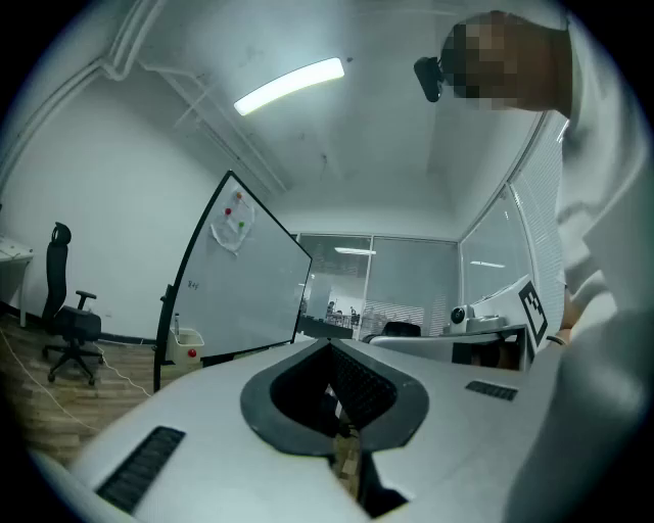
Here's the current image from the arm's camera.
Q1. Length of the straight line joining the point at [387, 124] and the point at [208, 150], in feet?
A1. 9.2

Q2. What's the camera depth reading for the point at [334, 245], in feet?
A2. 7.9

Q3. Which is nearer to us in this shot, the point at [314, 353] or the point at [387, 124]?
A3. point at [314, 353]

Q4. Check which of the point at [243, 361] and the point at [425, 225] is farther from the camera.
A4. point at [425, 225]

